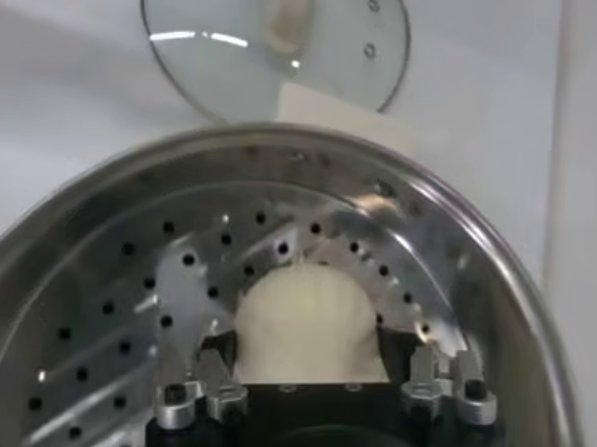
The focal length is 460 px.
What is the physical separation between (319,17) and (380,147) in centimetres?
30.9

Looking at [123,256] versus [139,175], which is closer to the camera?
[139,175]

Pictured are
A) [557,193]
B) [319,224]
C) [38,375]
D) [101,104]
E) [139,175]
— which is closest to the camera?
[139,175]

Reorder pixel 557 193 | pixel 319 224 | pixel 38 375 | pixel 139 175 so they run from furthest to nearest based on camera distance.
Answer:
1. pixel 557 193
2. pixel 319 224
3. pixel 38 375
4. pixel 139 175

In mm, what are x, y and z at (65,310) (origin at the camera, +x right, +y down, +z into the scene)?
(-120, 45, 232)

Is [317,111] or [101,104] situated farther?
[101,104]

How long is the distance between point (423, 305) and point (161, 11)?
1.230ft

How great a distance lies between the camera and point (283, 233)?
0.28 m

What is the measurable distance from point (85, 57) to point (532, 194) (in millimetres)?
475

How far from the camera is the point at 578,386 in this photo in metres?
0.43

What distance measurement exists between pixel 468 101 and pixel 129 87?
355 mm

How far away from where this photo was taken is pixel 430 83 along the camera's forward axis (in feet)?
1.65

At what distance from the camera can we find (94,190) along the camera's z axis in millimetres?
187

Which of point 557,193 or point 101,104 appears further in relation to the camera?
point 557,193

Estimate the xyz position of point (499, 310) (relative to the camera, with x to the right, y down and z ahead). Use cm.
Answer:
(11.1, 4.8, 25.5)

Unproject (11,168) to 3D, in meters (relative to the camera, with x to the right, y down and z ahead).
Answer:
(-0.247, -0.048, 0.389)

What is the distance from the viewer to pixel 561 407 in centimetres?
23.5

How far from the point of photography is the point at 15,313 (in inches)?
8.38

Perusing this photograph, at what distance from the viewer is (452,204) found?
0.24 meters

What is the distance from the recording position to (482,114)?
51.0 centimetres

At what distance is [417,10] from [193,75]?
0.868 feet

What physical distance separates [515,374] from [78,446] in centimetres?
23.5

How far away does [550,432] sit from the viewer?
237 mm
